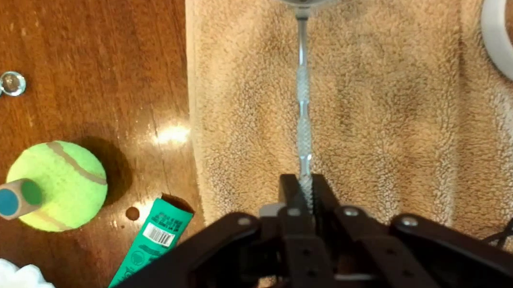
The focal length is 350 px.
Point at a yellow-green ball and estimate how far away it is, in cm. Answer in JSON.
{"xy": [57, 164], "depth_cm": 22.8}
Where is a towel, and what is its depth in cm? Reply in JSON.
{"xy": [426, 123], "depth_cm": 24.6}
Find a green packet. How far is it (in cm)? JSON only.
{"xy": [168, 219], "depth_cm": 26.8}
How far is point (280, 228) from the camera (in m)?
0.117
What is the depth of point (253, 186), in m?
0.265
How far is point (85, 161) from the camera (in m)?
0.243
